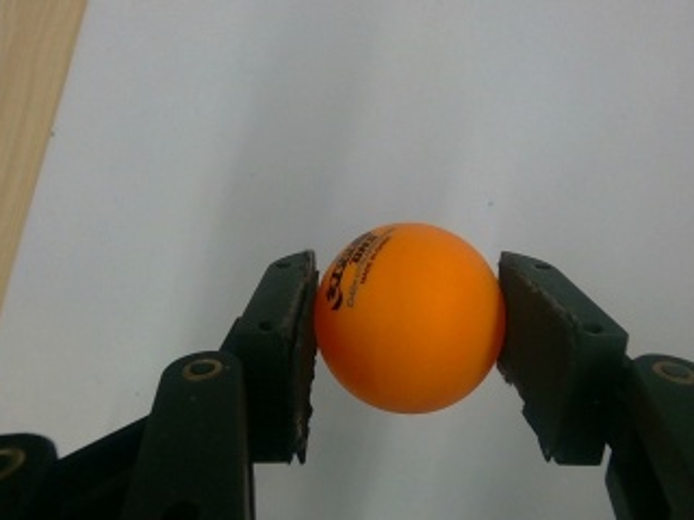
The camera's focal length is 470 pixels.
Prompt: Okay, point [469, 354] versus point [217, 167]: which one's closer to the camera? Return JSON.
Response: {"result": "point [469, 354]"}

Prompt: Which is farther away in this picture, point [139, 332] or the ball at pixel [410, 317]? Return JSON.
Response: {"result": "point [139, 332]"}

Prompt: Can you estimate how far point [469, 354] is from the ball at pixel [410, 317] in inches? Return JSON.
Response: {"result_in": 0.5}

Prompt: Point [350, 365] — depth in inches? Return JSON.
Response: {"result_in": 3.1}

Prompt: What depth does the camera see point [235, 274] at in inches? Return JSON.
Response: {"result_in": 9.4}

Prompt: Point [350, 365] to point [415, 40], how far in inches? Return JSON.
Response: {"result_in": 7.6}

